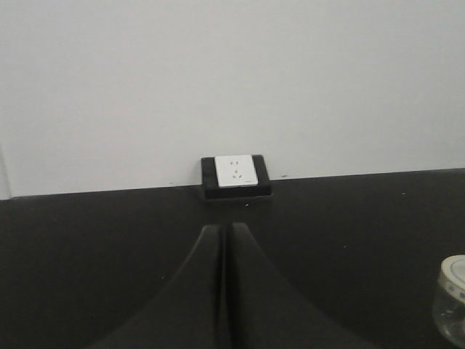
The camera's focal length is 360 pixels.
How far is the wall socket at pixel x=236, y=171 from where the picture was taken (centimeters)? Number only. 79.0
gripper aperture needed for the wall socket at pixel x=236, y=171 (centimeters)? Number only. 8.7
